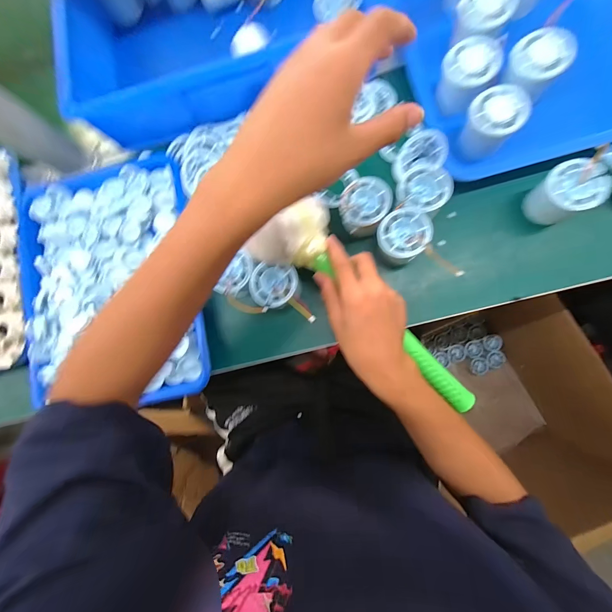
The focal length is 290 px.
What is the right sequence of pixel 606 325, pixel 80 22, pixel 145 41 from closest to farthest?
pixel 80 22
pixel 145 41
pixel 606 325

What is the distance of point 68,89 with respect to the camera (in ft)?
1.20

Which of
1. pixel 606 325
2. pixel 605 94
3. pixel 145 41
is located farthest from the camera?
pixel 606 325

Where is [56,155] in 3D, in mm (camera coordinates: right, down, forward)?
(-364, -221, 436)

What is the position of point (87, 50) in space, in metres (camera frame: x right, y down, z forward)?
(-0.300, -0.351, 0.408)

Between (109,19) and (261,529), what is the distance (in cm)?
71.3

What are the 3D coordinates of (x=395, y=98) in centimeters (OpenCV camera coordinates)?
(12.1, -27.7, 38.8)

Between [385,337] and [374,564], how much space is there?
19.2 cm

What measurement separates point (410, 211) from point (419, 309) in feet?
0.40

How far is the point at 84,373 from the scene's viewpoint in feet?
0.72

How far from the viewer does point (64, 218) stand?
17.13 inches

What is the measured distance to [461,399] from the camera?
0.35 meters

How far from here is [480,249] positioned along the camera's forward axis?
1.170 ft

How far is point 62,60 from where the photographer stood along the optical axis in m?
0.37

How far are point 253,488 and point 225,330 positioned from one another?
19.8 centimetres

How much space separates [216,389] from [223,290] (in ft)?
1.05

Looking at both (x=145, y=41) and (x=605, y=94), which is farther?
(x=145, y=41)

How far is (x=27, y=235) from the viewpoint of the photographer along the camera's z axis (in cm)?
43.2

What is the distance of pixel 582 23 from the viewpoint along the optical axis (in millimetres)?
359

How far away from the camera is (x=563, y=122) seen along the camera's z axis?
39.9cm

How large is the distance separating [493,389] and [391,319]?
892mm

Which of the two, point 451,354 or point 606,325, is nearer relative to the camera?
point 606,325

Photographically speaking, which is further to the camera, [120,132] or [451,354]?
[451,354]
